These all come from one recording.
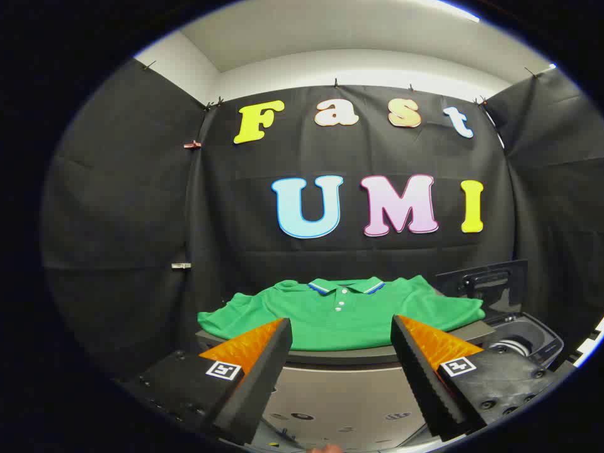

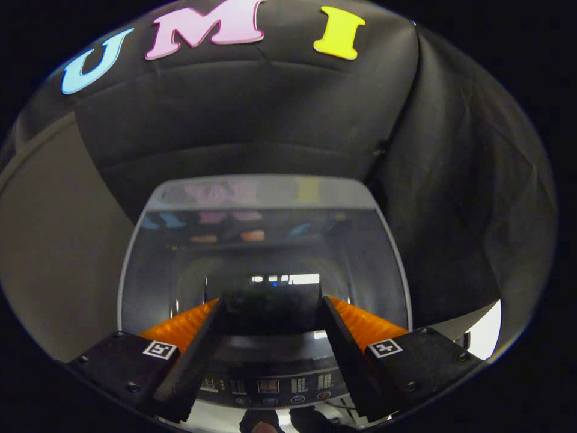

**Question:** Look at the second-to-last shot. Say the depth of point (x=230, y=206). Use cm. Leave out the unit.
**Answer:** 97.4

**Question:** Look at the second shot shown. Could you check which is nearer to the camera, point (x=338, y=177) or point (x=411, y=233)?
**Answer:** point (x=411, y=233)

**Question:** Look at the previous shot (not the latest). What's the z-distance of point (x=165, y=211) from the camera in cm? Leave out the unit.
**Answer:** 87.8

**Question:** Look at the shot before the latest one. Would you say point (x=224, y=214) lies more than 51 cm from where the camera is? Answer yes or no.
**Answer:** Yes.

